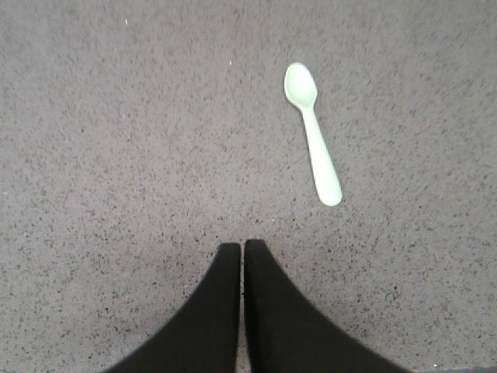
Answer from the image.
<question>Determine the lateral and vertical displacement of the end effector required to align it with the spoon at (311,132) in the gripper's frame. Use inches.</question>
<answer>Right by 2.9 inches; down by 1.3 inches</answer>
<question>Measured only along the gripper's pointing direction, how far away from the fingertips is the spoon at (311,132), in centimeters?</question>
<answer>25.9 centimeters</answer>
